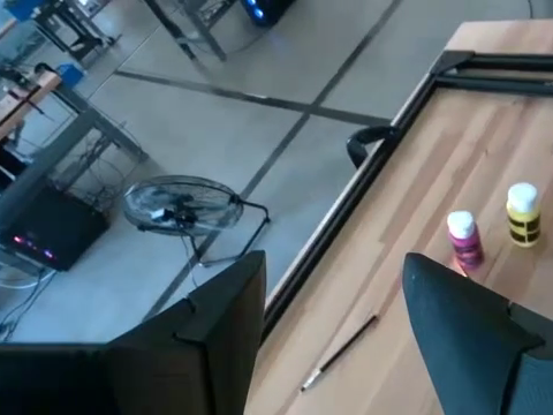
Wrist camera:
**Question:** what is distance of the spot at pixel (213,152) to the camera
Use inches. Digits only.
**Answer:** 104.0

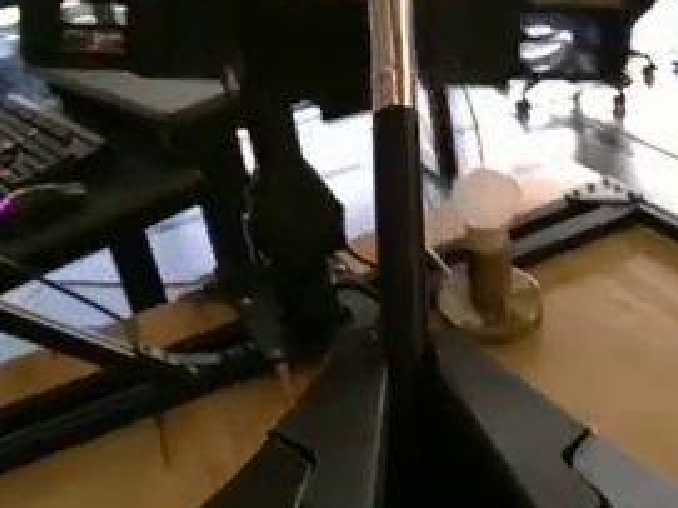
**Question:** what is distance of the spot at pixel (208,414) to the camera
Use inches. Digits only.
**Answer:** 28.1

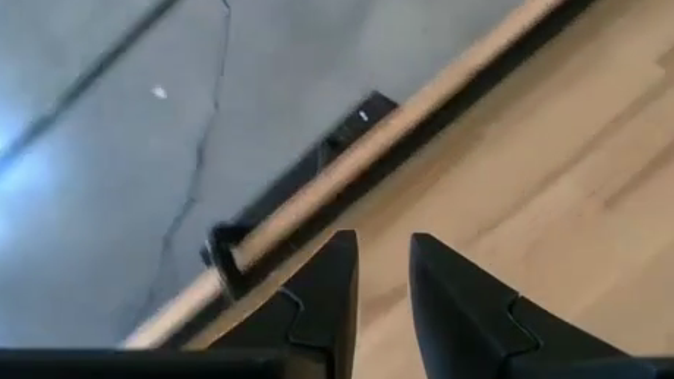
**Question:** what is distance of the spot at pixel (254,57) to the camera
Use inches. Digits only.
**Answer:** 61.4

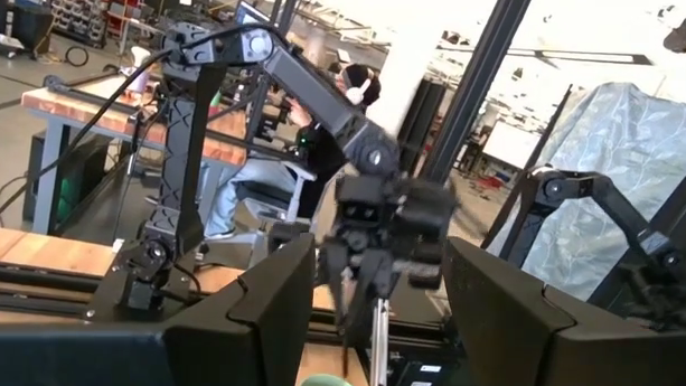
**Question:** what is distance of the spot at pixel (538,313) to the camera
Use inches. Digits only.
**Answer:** 2.4

